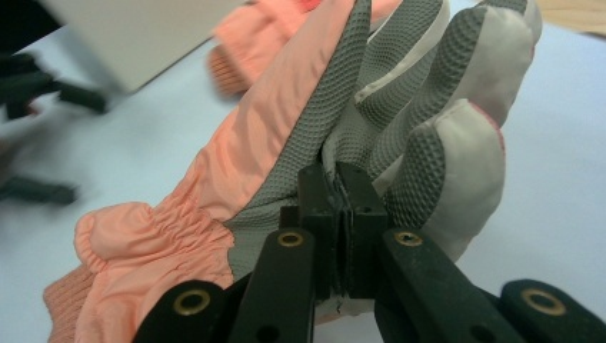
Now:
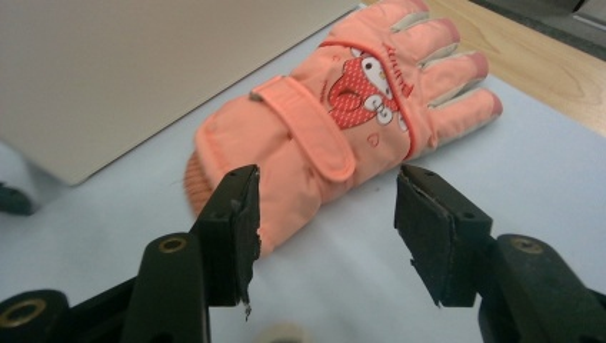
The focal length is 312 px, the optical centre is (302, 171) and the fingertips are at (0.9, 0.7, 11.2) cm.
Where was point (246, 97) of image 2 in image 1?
[242, 4]
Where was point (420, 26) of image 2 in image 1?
out of view
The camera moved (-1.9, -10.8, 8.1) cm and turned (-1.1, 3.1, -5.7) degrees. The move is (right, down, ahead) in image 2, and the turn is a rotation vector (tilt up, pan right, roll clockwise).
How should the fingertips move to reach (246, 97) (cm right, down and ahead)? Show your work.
In image 1: (242, 4)
Lens distortion: small
With the camera's turn undone = (242, 4) rotated by (1.1, -3.1, 5.7) degrees = (241, -12)
Parallax in y = -12 - 97 = -109 px
Pixels from centre = -12 - 171 = -183 px
Depth = (focal length * move down - pixels from centre * move ahead) / parallax = (312 * (-10.8) - (-183) * 8.1) / (-109) = (-3369.6 - (-1482.3)) / (-109) = -1887.3 / (-109) = 17.3 cm
Right of the camera = (x - centre x) * depth / focal length = (246 - 302) * 17.3 / 312 = -3.1 cm
Down from the camera = (y - centre y) * depth / focal length = (97 - 171) * 17.3 / 312 = -4.1 cm
Offset = (right, down, depth) - fingertips = (-3.1, -4.1, 17.3) - (0.9, 0.7, 11.2) = (-4.0, -4.8, 6.1) cm
Would the fingertips close on that exact spot? no
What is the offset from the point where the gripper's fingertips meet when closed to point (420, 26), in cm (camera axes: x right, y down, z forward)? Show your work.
In image 1: out of view, so can't triangulate
Estimated depth ≈ 20.1 cm
Right of the camera = (x - centre x) * depth / focal length = (420 - 302) * 20.1 / 312 = 7.6 cm
Down from the camera = (y - centre y) * depth / focal length = (26 - 171) * 20.1 / 312 = -9.3 cm
Offset = (right, down, depth) - fingertips = (7.6, -9.3, 20.1) - (0.9, 0.7, 11.2) = (6.7, -10.0, 8.9) cm
Would the fingertips close on that exact spot? no
